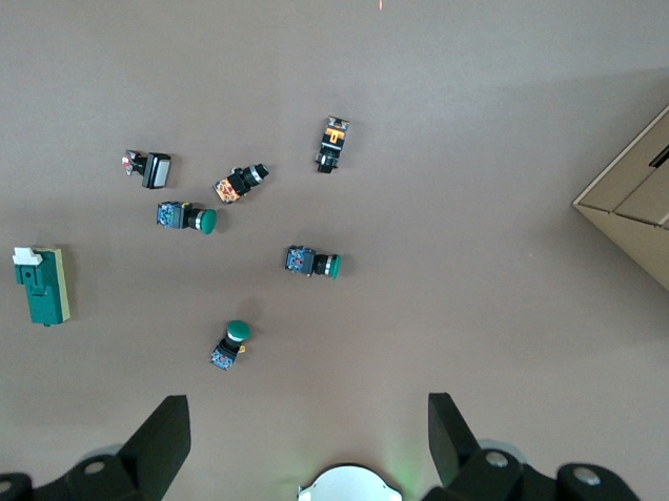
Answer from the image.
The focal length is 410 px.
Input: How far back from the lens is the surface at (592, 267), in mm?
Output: 611 mm.
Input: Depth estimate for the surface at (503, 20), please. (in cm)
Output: 53 cm.
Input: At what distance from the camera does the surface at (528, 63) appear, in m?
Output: 0.54 m.
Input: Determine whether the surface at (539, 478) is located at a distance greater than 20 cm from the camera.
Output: No.
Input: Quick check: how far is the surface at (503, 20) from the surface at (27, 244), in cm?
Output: 77 cm.
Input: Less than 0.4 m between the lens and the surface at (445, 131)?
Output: No.
